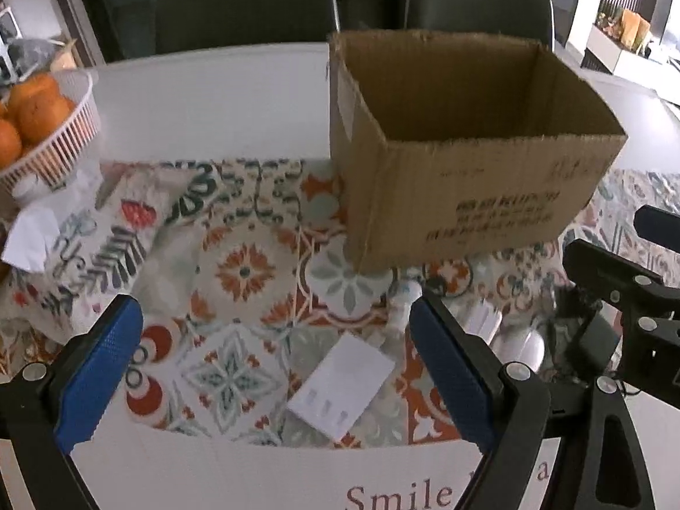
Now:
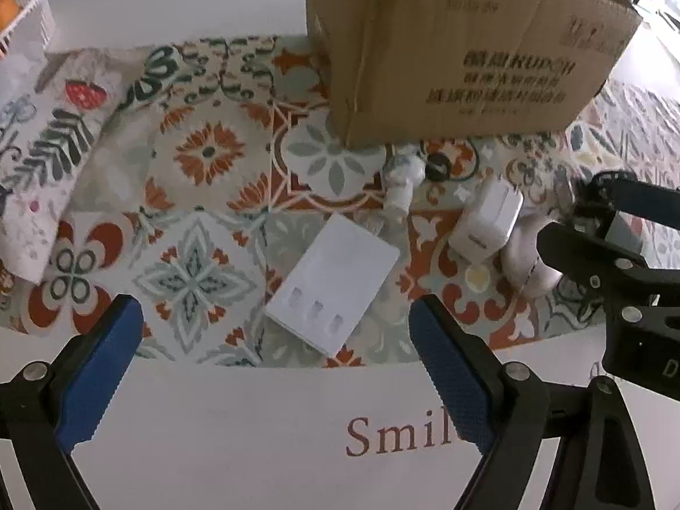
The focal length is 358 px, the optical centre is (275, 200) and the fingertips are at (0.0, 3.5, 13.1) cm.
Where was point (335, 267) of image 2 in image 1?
[344, 373]
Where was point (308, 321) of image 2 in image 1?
[320, 415]
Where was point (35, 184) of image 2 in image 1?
[98, 290]
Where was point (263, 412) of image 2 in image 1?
[281, 480]
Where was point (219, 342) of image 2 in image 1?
[249, 426]
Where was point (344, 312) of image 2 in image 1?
[348, 409]
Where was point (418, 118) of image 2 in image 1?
[419, 250]
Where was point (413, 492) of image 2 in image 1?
out of view
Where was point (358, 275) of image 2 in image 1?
[362, 379]
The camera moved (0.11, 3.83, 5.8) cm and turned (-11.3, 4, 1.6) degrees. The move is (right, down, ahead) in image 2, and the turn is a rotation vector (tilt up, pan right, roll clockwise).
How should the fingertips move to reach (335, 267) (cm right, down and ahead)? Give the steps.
Same point in image 1: (344, 373)
Lens distortion: too large to triangulate
Estimated depth ≈ 20.0 cm
Right of the camera = (x - centre x) * depth / focal length = (335 - 275) * 20.0 / 358 = 3.4 cm
Down from the camera = (y - centre y) * depth / focal length = (267 - 200) * 20.0 / 358 = 3.7 cm
Offset = (right, down, depth) - fingertips = (3.4, 3.7, 20.0) - (0.0, 3.5, 13.1) = (3.4, 0.2, 6.9) cm
If I closed now, would that point be between the fingertips? no
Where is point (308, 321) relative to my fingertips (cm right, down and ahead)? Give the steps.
Same point in image 1: (320, 415)
Lens distortion: too large to triangulate
Estimated depth ≈ 18.6 cm
Right of the camera ≈ 1.8 cm
Down from the camera ≈ 6.6 cm
Offset = (right, down, depth) - fingertips = (1.8, 6.6, 18.6) - (0.0, 3.5, 13.1) = (1.8, 3.1, 5.5) cm
If I closed now, would that point be between the fingertips? no
